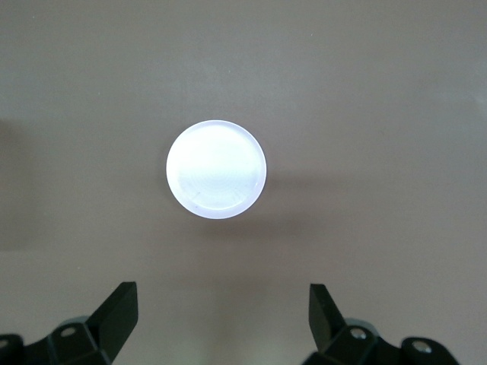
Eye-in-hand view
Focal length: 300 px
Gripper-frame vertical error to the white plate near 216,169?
up 0.041 m
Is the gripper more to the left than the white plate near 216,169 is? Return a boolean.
false
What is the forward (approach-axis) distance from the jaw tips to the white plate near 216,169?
~0.403 m
